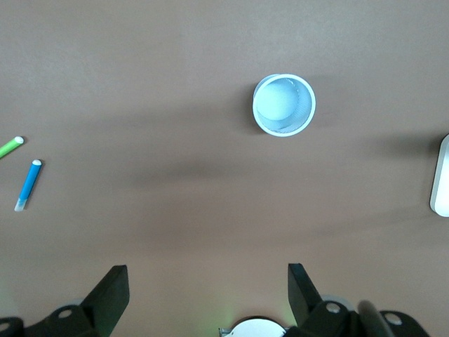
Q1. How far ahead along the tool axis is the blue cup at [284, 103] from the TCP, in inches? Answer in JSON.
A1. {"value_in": 13.0}

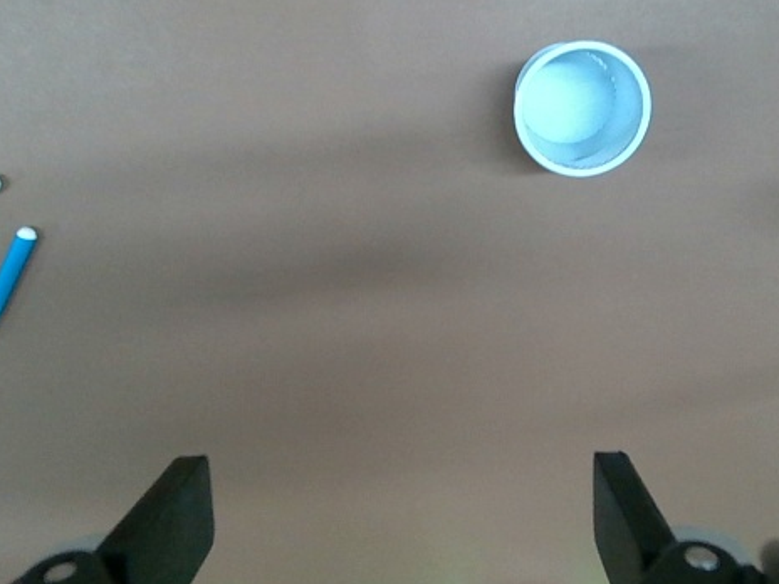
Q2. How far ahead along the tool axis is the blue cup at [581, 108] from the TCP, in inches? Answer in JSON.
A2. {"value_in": 14.5}

